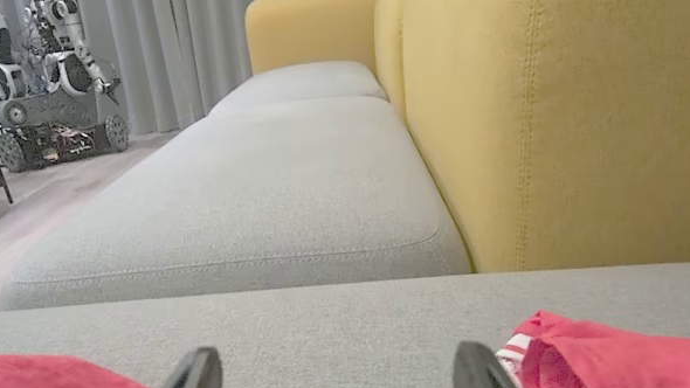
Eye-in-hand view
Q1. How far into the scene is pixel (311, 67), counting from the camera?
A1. It's 2.62m away.

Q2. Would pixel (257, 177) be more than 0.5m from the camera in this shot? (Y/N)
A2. Y.

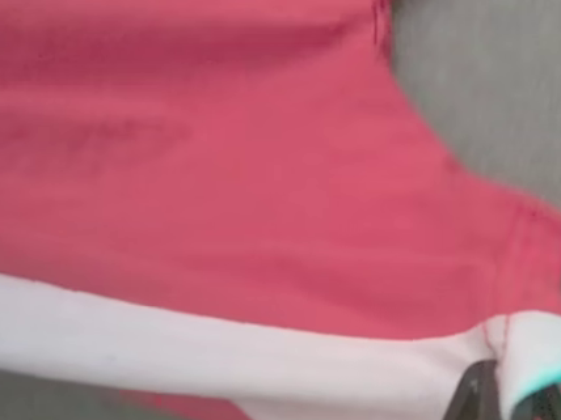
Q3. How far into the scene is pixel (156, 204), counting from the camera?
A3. It's 0.21m away.

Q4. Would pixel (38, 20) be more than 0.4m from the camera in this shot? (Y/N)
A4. N.

